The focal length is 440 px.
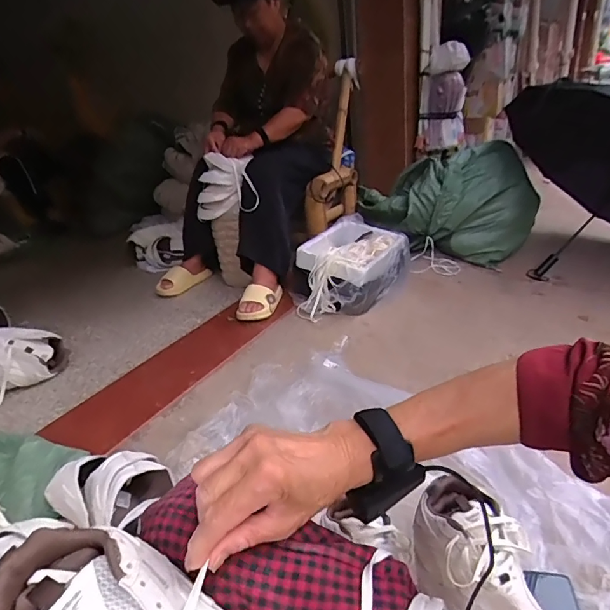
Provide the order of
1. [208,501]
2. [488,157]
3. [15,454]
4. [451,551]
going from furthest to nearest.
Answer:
[488,157] → [15,454] → [451,551] → [208,501]

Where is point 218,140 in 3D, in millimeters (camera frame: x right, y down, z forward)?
(-277, -526, 1419)

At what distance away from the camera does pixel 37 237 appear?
237.3 cm

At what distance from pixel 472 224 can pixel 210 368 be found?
1102mm

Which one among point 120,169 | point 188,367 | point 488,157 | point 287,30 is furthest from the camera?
point 120,169

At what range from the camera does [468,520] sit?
60.2cm

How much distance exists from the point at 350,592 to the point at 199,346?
0.97 m

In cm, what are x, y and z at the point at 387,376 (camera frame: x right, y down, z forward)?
(21.4, 18.6, 115.6)

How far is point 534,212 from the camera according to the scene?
1.81 m

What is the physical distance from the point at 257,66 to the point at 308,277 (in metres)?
0.74

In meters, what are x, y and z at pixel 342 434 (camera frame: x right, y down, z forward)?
(0.031, 0.107, 0.366)

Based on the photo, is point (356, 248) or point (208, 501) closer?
point (208, 501)

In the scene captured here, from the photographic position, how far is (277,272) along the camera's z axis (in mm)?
1505

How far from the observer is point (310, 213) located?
163.6 cm

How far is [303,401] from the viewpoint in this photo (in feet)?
3.43

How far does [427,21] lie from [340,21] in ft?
1.04

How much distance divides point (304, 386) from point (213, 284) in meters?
0.71

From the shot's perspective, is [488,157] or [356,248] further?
[488,157]

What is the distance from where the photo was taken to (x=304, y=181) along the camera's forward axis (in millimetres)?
1567

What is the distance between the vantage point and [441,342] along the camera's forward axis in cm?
125.2

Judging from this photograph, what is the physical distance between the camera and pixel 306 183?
1.58m

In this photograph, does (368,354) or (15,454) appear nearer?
(15,454)

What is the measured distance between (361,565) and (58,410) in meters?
0.96
